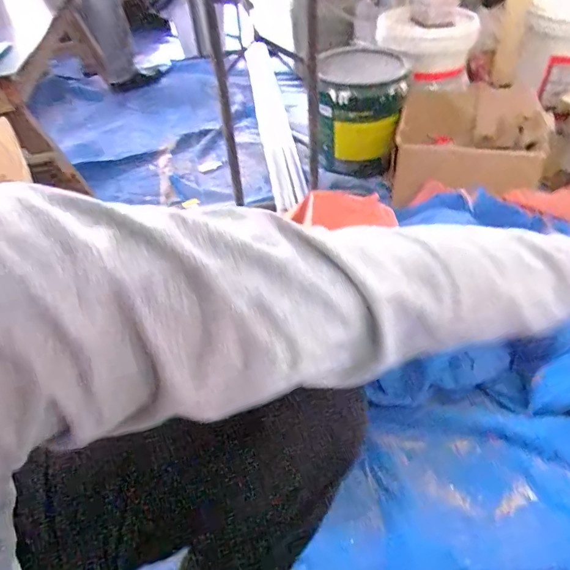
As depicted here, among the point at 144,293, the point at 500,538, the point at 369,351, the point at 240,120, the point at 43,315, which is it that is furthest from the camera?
the point at 240,120

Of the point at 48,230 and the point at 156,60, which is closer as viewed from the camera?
the point at 48,230

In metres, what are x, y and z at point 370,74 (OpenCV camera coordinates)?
(0.256, -0.630, 1.284)

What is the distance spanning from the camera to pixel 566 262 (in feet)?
1.067

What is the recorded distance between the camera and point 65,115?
2.079 m

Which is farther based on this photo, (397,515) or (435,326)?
(397,515)

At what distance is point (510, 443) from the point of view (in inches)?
30.28

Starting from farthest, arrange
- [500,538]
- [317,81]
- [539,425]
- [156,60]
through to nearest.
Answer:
[156,60] > [317,81] > [539,425] > [500,538]

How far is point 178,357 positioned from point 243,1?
8.115 feet

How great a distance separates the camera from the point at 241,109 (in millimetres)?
1843

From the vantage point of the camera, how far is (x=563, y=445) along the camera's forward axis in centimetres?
75.4

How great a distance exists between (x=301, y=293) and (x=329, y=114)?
3.948 ft

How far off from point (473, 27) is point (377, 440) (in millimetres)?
1221

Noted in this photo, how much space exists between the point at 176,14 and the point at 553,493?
2.411 meters

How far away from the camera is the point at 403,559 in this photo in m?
0.621

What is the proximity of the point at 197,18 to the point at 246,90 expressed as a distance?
1.551 ft

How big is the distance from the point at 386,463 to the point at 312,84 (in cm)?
101.4

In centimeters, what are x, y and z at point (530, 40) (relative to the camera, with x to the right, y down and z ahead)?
(77.4, -77.2, 134.8)

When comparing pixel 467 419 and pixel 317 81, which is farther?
pixel 317 81

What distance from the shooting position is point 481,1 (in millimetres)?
1843

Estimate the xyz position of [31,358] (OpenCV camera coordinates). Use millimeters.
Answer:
(-91, 26, 153)

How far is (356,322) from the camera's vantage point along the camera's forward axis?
0.246 m

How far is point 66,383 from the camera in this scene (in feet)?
0.541
